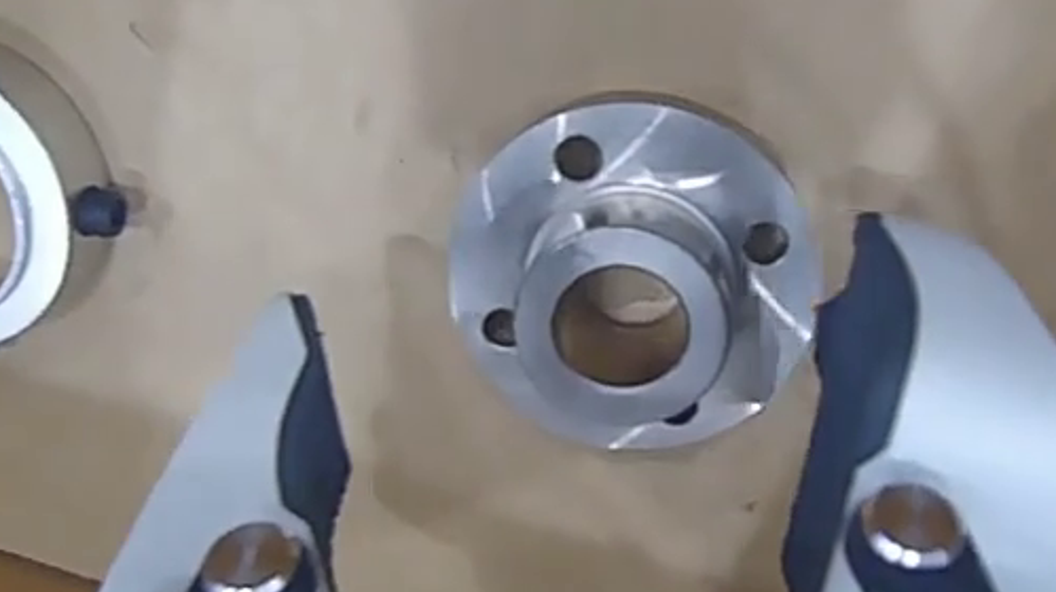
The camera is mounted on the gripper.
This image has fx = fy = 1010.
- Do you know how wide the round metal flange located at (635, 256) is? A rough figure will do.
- Around 0.06 meters across.
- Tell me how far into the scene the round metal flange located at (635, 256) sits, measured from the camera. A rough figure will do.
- Around 0.14 meters.
